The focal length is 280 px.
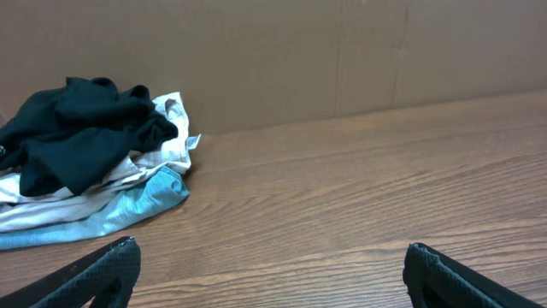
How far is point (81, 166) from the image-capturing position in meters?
0.315

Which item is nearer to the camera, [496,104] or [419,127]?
[419,127]

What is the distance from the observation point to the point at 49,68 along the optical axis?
0.494 metres

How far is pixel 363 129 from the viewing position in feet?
1.886

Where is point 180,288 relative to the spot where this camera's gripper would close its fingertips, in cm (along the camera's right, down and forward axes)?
(-9.5, 10.4, 18.8)

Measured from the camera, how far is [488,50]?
62.7 cm

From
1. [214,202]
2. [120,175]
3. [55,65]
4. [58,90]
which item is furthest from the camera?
[55,65]

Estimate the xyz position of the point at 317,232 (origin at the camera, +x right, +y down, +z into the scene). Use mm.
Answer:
(52, 94, 336)

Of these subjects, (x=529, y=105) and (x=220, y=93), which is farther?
(x=529, y=105)

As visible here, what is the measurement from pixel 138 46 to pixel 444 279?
56.4 cm

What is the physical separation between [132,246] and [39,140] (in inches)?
13.60

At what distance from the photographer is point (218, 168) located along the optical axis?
48.7 cm

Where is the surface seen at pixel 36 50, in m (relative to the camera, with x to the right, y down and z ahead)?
(-0.412, -0.181, 0.477)

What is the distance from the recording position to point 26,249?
0.349m

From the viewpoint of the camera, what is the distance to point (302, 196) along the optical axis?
0.400 metres

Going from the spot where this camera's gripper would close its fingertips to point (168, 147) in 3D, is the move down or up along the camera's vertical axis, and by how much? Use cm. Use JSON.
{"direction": "up", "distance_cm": 4.4}

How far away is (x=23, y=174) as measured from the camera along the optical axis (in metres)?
0.330

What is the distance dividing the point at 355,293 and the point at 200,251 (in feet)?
0.574

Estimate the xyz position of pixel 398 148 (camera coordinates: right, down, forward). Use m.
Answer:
(0.223, -0.011, 0.496)

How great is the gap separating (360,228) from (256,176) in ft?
0.611

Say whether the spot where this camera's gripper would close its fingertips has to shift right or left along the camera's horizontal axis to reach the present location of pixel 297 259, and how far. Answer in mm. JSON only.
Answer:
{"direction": "right", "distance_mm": 27}

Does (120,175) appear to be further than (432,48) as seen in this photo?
No

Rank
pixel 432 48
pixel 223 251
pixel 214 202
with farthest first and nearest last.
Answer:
pixel 432 48 → pixel 214 202 → pixel 223 251

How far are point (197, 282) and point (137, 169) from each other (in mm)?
165

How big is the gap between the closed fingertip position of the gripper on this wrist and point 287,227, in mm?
260

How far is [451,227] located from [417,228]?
0.039 m

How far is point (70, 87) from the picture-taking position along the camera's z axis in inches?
16.12
